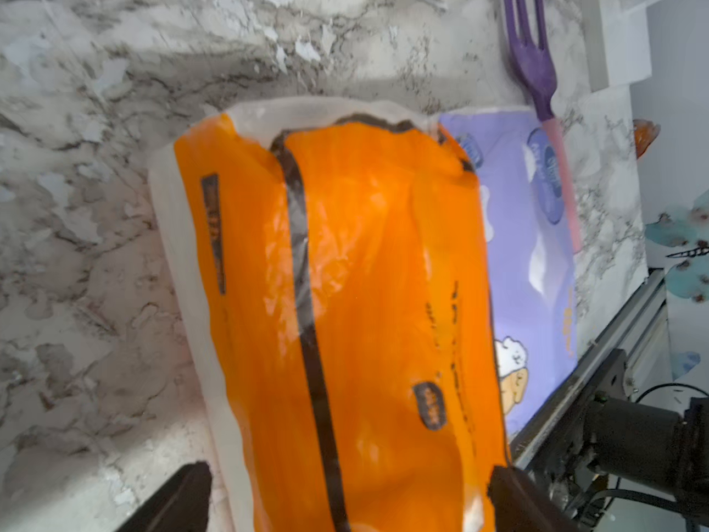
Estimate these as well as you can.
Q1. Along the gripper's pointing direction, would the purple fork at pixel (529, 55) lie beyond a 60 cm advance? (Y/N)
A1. N

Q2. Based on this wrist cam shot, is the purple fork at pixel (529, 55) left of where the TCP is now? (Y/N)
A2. N

